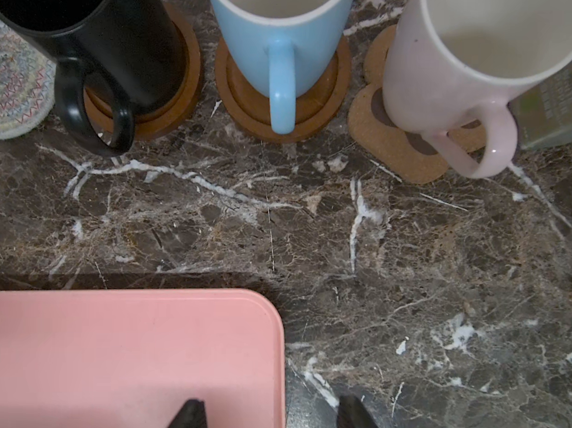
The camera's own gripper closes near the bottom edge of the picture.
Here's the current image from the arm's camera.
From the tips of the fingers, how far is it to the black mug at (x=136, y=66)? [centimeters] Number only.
20.8
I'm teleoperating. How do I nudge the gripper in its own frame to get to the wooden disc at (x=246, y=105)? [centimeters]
1.7 to the left, then 6.6 up, then 20.5 forward
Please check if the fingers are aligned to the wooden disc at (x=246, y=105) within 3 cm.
no
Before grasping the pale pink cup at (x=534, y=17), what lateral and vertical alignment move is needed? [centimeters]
14.2 to the right, then 11.3 up
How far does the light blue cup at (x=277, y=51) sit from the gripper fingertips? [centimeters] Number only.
15.0
